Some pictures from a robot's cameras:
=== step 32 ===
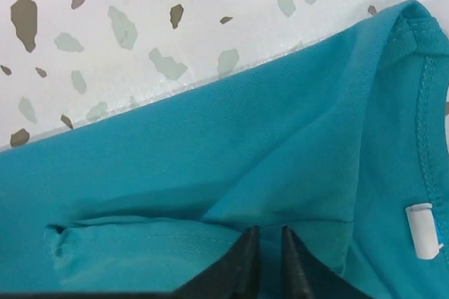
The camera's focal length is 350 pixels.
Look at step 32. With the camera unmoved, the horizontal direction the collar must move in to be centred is left.
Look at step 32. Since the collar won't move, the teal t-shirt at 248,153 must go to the right in the image to meet it.
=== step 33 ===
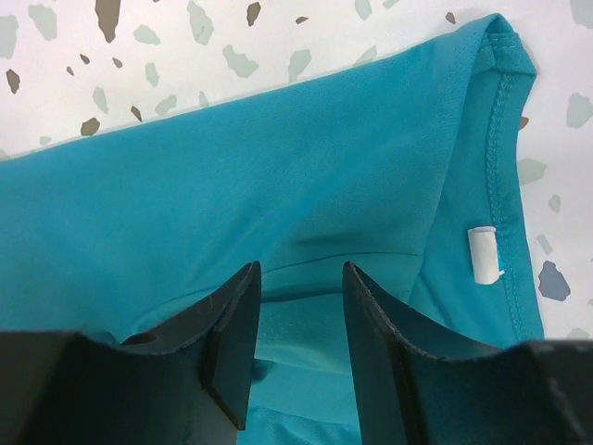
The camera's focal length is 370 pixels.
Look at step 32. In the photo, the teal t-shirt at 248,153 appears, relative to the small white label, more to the left.
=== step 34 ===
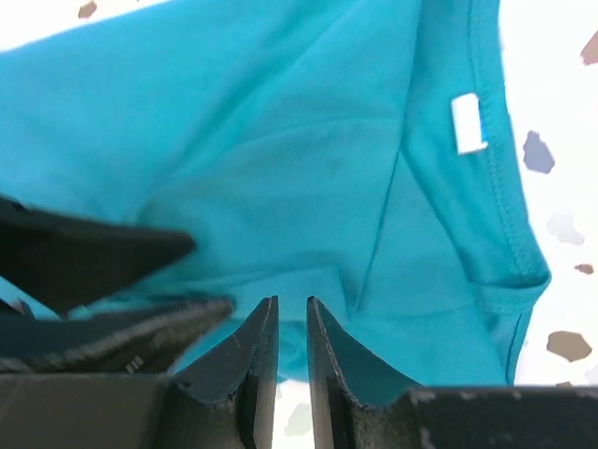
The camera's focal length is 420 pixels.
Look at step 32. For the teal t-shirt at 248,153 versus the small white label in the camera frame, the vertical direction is up.
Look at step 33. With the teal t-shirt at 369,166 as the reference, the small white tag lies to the right in the picture.
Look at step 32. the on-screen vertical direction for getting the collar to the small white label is down
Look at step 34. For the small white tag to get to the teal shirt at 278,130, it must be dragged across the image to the left.
